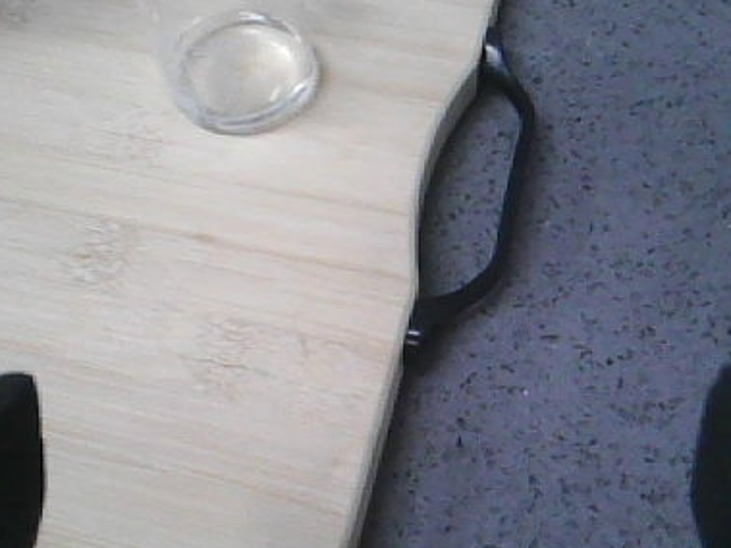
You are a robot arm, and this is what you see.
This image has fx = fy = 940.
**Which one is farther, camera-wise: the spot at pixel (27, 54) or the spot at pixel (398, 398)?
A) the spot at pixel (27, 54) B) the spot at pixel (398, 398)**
A)

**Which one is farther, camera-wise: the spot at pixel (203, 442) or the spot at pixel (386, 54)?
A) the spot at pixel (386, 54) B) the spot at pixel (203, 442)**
A)

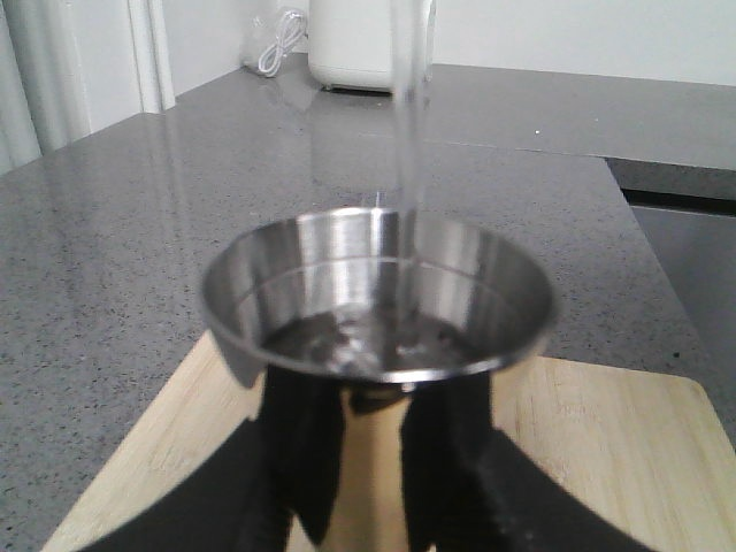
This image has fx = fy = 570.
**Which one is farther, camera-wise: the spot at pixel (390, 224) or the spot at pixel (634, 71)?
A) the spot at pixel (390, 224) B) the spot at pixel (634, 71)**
B)

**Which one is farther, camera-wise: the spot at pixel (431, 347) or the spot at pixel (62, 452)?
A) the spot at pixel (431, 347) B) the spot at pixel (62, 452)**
B)

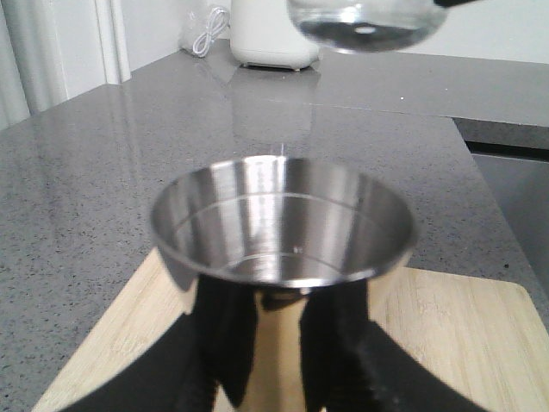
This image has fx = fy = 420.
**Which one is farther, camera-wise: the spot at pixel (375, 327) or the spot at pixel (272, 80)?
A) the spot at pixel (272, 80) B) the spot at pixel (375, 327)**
A)

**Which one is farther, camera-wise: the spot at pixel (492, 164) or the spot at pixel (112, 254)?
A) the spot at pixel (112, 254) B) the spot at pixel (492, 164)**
B)

